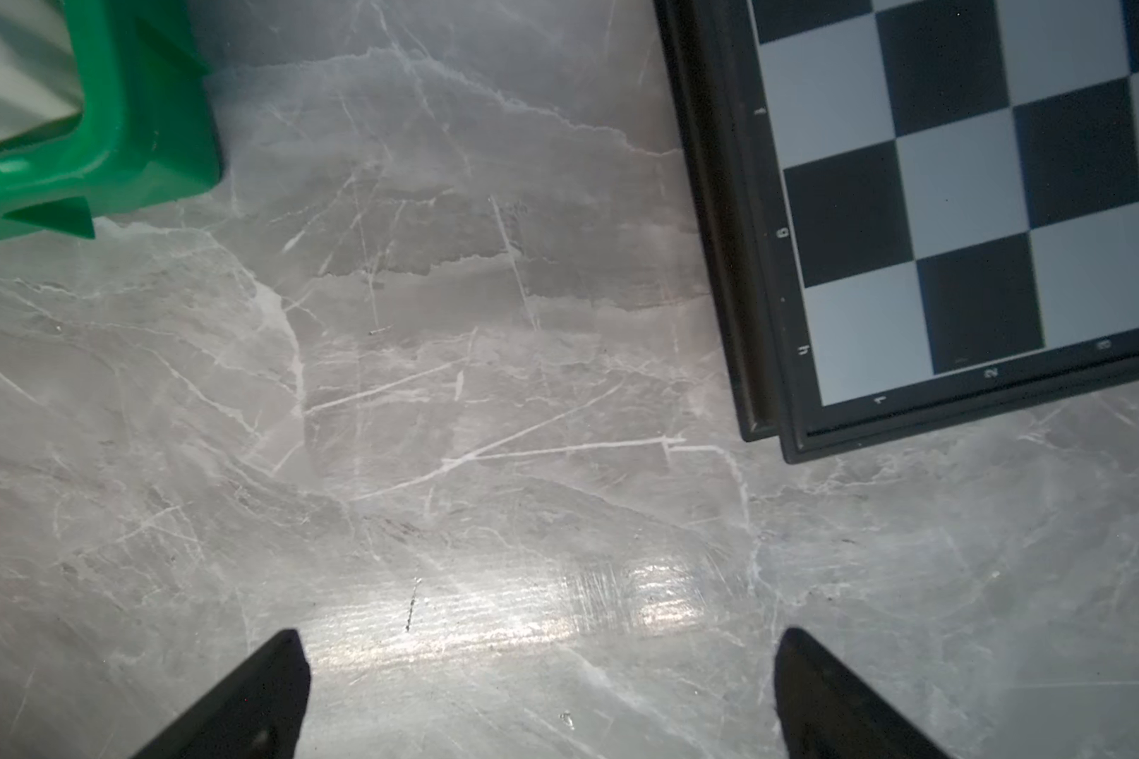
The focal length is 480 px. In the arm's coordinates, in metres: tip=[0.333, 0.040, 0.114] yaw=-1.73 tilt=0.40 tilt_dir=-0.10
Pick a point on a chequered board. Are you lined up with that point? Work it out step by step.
Chequered board: at (1003, 117)
Spot straight below the gripper: (550, 500)
Offset right in the image ≈ 0.140 m
Offset up in the image ≈ 0.125 m
Image right, in the arm's axes = (cos(yaw), sin(yaw)) = (cos(-1.73), sin(-1.73)) = (-0.159, -0.987)
Image up, in the arm's axes = (-sin(yaw), cos(yaw)) = (0.987, -0.159)
Move = offset right * image right + offset up * image up = 0.140 * (-0.159, -0.987) + 0.125 * (0.987, -0.159) = (0.101, -0.158) m
Goal = tip + move = (0.333, 0.040) + (0.101, -0.158) = (0.434, -0.118) m
Distance to move = sqrt(0.101^2 + (-0.158)^2) = 0.188 m
Lined up (within 0.02 m)? 0.188 >= 0.02, so no
